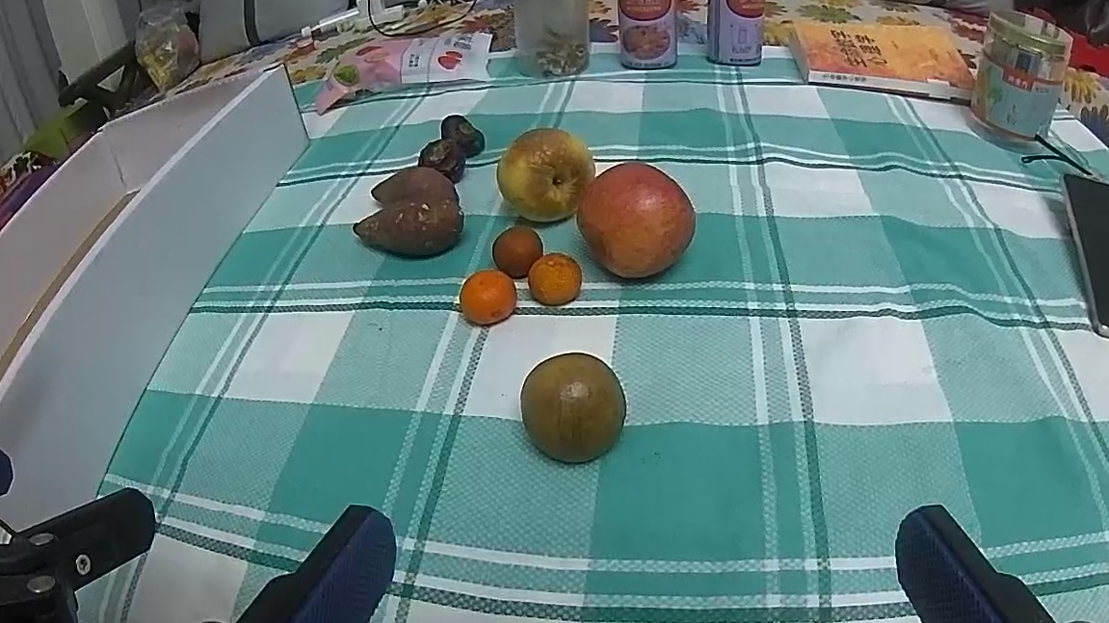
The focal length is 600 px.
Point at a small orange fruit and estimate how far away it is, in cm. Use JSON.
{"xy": [486, 299], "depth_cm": 32.9}
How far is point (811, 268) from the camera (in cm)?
36.3
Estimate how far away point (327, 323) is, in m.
0.347
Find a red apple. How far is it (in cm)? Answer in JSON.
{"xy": [635, 213], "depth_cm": 32.1}
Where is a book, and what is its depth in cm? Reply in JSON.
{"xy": [882, 56], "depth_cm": 58.0}
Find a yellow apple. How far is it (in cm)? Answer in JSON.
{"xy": [544, 173], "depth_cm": 37.3}
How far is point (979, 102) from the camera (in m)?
0.493
